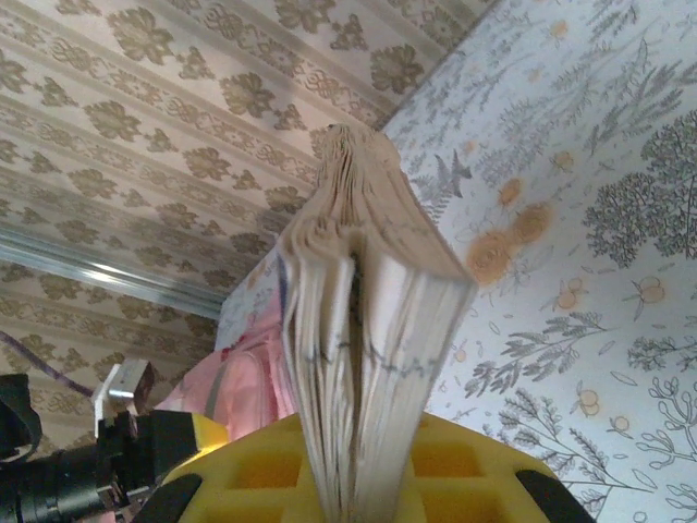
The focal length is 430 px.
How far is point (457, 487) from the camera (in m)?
0.060
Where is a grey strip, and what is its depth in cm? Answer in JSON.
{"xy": [20, 250], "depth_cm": 75.6}
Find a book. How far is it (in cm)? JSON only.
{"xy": [378, 293], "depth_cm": 5.6}
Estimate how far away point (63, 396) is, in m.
0.708
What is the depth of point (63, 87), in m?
0.542
